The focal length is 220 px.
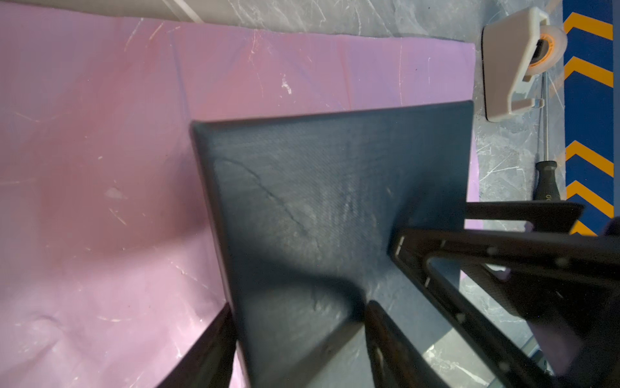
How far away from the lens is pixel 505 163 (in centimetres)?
33.1

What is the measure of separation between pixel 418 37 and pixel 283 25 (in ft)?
0.529

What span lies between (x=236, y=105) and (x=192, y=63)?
0.112ft

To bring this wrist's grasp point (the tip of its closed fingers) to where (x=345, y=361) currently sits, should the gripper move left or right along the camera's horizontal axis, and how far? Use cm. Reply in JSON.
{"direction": "right", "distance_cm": 2.0}

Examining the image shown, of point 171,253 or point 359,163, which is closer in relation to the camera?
point 359,163

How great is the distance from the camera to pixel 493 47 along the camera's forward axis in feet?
0.926

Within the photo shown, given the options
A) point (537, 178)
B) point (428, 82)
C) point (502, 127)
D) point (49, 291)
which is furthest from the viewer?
point (537, 178)

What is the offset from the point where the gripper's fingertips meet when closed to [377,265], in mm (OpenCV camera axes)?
(36, -18, 6)

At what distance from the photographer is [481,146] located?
0.985 feet

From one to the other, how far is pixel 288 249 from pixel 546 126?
22.30 inches

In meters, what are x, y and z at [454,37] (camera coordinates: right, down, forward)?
(0.185, -0.173, 0.264)

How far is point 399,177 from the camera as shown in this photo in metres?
0.093

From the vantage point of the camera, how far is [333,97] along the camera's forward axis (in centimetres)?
18.8

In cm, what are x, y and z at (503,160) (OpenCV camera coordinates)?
(30.6, -4.3, 33.0)

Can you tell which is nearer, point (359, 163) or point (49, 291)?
point (359, 163)

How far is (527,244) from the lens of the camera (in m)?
0.067

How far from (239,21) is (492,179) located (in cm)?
37.2

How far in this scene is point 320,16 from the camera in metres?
0.181

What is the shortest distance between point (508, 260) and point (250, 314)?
0.286 feet

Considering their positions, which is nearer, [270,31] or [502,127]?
[270,31]

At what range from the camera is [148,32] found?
0.129 meters

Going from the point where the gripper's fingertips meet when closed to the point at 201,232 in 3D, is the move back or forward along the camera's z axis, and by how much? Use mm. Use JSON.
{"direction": "forward", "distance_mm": 51}

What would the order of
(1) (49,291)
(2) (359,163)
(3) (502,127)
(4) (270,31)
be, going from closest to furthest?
(2) (359,163) → (1) (49,291) → (4) (270,31) → (3) (502,127)

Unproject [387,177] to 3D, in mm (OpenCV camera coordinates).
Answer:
(35, -5, 89)

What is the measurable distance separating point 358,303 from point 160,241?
0.121m

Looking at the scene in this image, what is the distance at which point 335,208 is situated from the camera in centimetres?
8.0

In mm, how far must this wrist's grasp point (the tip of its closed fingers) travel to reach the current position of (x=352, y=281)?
27
